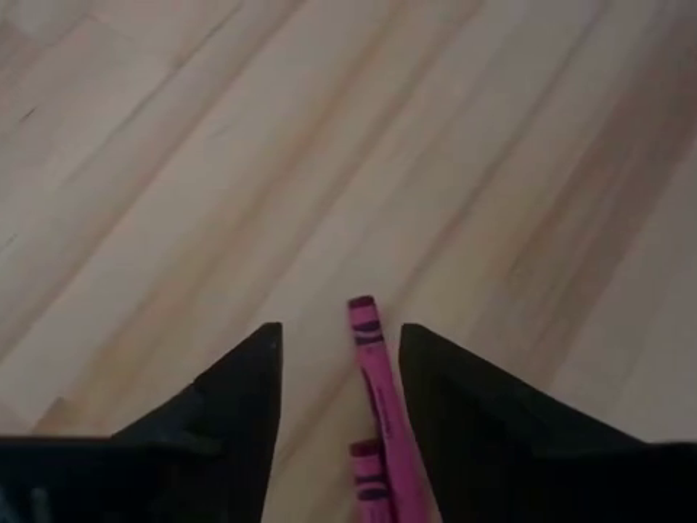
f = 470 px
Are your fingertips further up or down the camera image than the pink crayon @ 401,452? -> Up
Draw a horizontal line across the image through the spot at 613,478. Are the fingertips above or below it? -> Above
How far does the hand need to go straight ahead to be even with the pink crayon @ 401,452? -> 1.0 cm
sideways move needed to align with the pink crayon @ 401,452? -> Right by 1.8 cm
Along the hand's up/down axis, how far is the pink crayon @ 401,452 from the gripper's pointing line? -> Down by 3.9 cm
